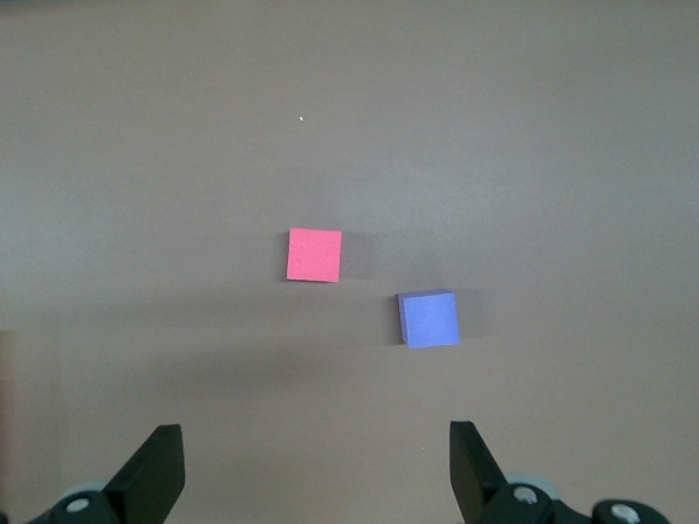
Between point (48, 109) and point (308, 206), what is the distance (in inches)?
13.83

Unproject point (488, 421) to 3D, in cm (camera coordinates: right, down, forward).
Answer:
(18.2, 20.9, 58.8)

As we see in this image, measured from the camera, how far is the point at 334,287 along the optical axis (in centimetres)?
57.9

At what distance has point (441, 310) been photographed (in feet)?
1.72

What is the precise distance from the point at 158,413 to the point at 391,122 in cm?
48.0

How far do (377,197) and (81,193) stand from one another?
1.236ft

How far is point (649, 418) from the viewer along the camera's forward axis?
0.59 metres

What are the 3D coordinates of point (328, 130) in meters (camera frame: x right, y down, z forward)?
(-0.027, -0.166, 0.573)

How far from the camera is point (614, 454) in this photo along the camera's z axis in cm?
59.1

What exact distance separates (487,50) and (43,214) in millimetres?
601

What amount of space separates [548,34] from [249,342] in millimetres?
545

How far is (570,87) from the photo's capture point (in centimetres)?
57.5

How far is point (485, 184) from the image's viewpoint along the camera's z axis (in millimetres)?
578

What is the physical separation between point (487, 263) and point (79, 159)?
0.54 meters

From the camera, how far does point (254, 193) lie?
574 millimetres

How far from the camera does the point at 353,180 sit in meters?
0.57

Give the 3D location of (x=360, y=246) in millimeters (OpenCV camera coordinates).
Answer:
(13, -20, 578)

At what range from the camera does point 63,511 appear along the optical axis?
0.327ft
